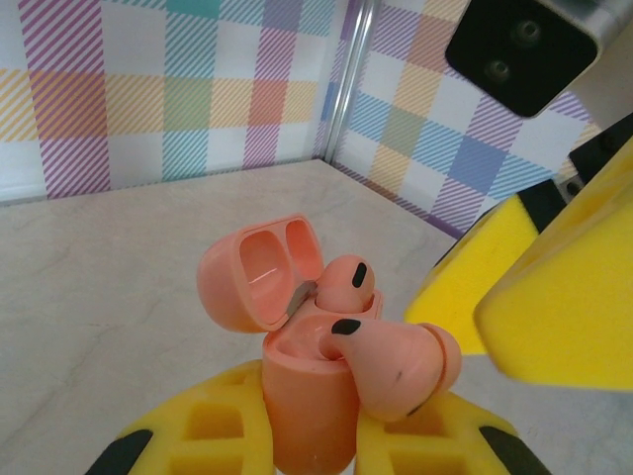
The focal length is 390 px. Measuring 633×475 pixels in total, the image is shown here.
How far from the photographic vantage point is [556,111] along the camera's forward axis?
2.092 feet

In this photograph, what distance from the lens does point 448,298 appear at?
0.405ft

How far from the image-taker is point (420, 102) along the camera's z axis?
0.793 meters

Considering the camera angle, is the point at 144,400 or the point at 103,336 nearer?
the point at 144,400

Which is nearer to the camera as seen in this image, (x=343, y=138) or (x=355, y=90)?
(x=355, y=90)

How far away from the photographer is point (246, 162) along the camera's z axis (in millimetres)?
796

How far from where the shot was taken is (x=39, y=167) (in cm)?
52.3

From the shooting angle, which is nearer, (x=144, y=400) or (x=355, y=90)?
(x=144, y=400)

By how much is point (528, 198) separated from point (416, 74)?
0.739m

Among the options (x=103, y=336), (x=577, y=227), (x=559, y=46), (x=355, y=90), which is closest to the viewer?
(x=577, y=227)

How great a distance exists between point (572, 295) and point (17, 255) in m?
0.526

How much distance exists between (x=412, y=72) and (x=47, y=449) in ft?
2.664

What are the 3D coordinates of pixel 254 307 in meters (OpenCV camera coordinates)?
(-0.010, 0.012, 0.070)

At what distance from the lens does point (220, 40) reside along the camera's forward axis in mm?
623

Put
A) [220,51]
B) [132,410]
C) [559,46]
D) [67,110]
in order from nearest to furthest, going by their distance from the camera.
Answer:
[559,46]
[132,410]
[67,110]
[220,51]

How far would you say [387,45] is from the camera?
31.85 inches

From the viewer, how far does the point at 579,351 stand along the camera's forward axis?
60mm

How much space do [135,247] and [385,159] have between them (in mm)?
586

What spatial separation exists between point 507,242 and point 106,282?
42.3cm

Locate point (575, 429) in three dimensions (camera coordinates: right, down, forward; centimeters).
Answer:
(27.8, 20.1, 40.4)

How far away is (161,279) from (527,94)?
0.420m

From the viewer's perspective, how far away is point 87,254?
46.1 cm

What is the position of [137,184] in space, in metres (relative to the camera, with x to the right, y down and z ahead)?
(-0.287, -0.090, 0.642)
